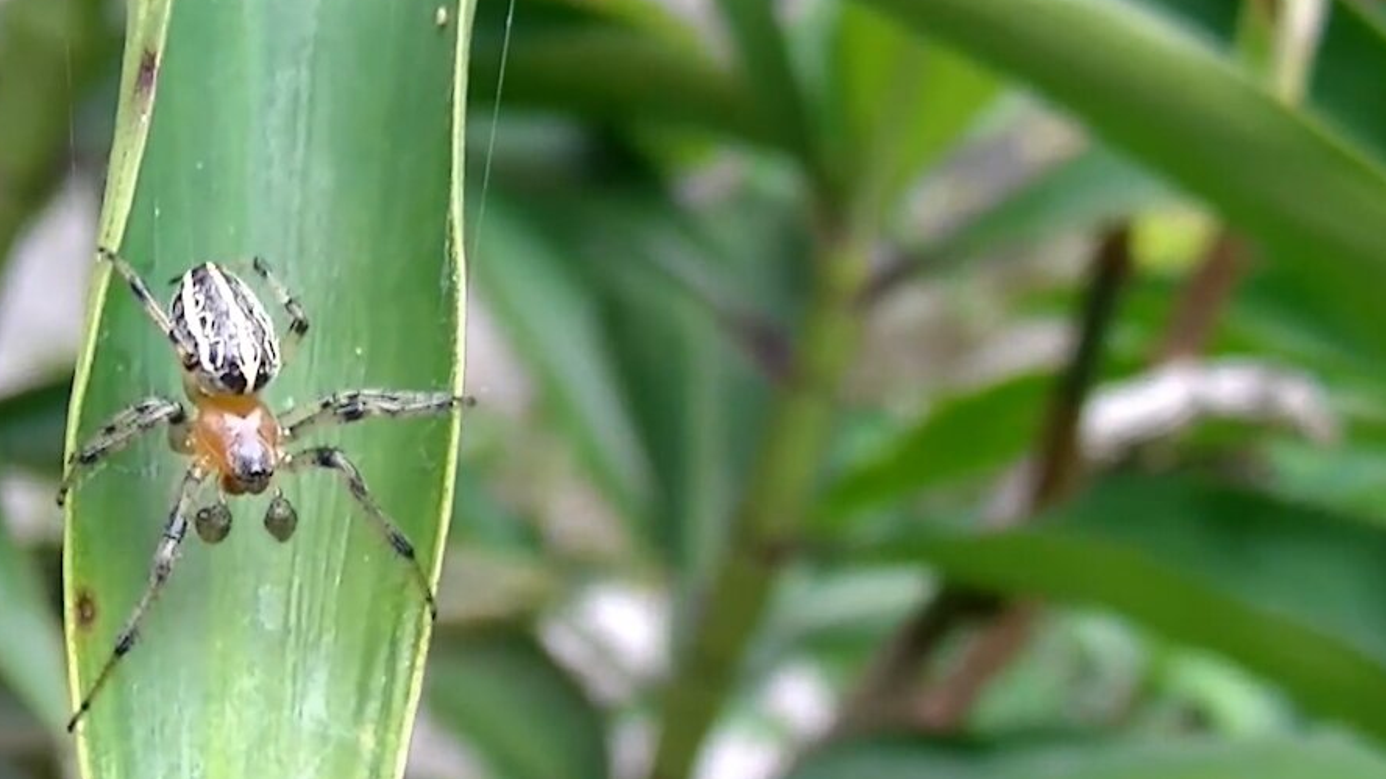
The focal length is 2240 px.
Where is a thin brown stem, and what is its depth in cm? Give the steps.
Position in the image: (1043, 490)
Edge pixels: (895, 722), (1127, 230)
Span in pixels = sqrt((1127 - 895)^2 + (722 - 230)^2) = 544 px
True span: about 6.8 cm
Depth = focal length * true span / span in pixels = 2240 * 6.8 / 544 = 28.0 cm
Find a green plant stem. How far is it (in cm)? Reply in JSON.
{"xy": [764, 520], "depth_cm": 27.1}
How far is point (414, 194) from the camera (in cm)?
15.6
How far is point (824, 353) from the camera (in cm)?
27.0
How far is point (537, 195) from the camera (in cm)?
28.4
